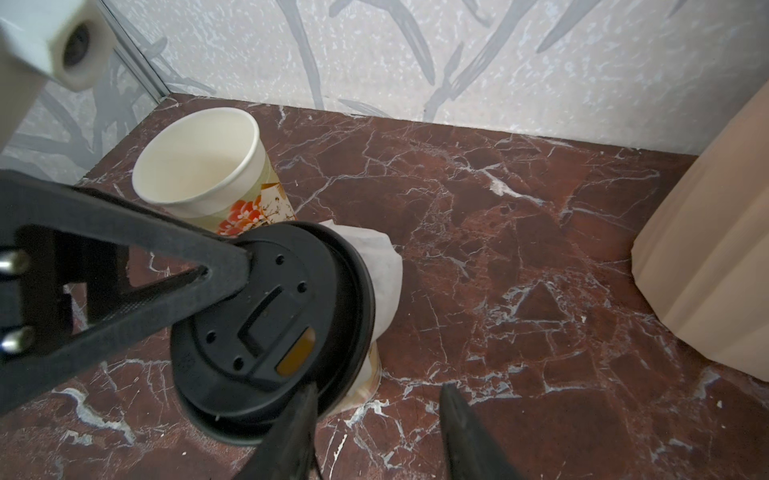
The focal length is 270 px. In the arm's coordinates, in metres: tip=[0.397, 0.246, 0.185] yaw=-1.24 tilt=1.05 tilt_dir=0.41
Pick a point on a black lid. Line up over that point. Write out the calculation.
Black lid: pixel (270, 329)
Where the gripper would land: (404, 417)
Error right in the image ≈ -0.040 m
Error up in the image ≈ 0.021 m
Image right, in the arm's axes = (cos(yaw), sin(yaw)) = (cos(-1.24), sin(-1.24)) = (0.325, -0.946)
Image up, in the arm's axes = (-sin(yaw), cos(yaw)) = (0.946, 0.325)
Move = error right × image right + error up × image up = -0.040 × (0.325, -0.946) + 0.021 × (0.946, 0.325) = (0.007, 0.045) m
Target = tip + move = (0.397, 0.246) + (0.007, 0.045) = (0.404, 0.291) m
Distance to move = √(0.007² + 0.045²) = 0.046 m
Lined up before the move (within 0.02 m)? 0.046 ≥ 0.02, so no
